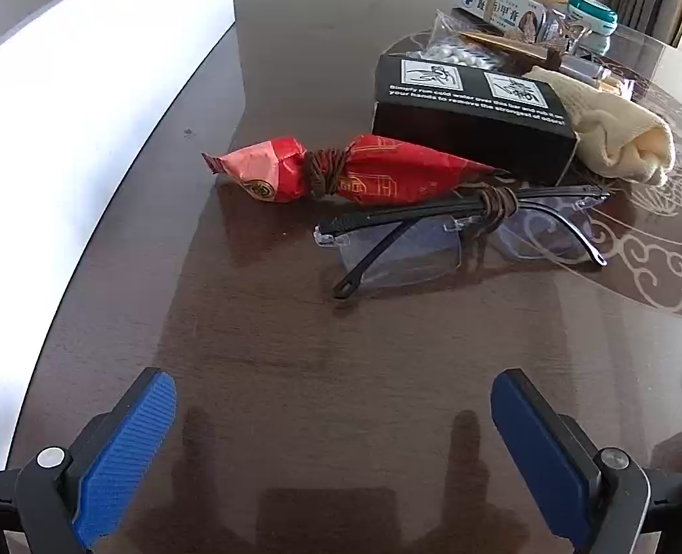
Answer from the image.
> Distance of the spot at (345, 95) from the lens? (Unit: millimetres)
218 millimetres
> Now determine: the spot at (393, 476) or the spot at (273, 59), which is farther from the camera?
the spot at (273, 59)
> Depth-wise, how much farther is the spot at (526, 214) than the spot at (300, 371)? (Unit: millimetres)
41 millimetres
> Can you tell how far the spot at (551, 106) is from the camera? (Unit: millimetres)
162 millimetres
